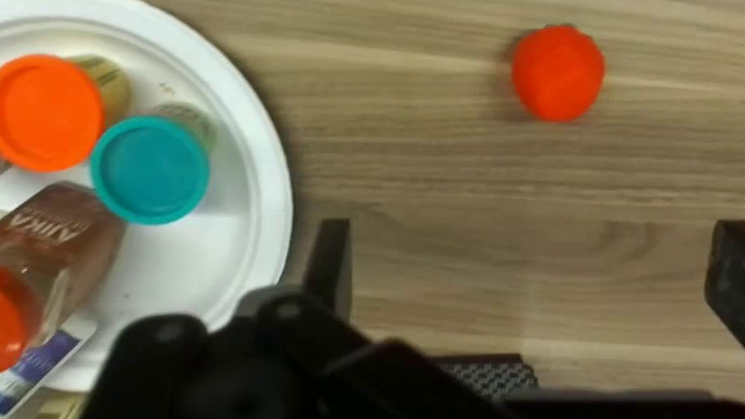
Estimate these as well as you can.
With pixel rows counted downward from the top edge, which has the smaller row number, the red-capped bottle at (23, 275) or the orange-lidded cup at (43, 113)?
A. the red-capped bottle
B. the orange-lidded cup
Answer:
B
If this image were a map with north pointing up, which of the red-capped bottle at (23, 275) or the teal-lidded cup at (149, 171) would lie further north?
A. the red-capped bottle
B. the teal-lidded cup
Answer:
B
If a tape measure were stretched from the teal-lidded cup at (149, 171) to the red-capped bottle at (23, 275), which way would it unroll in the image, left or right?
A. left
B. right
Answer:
A
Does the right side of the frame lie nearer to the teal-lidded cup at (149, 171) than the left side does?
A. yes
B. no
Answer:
B
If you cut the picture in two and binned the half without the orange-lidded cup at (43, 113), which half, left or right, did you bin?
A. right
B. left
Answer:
A
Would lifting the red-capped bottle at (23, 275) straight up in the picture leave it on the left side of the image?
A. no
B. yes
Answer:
B
